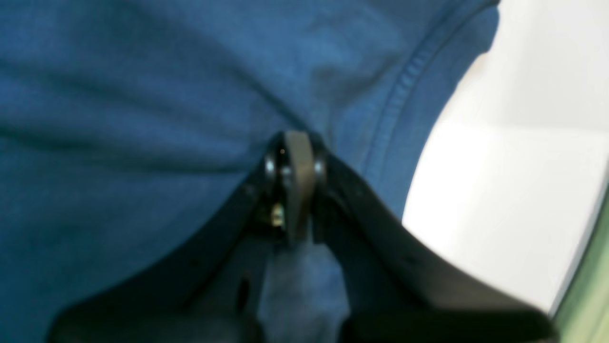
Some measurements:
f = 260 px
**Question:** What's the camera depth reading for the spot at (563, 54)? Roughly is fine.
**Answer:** 147 mm

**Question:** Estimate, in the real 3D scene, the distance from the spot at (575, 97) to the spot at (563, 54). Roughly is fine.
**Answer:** 27 mm

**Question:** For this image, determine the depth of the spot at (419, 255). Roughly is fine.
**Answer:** 59 mm

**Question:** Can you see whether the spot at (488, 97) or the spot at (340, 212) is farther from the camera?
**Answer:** the spot at (488, 97)

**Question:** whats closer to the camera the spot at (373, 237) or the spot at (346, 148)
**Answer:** the spot at (373, 237)

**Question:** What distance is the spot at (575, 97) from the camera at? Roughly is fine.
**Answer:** 152 mm

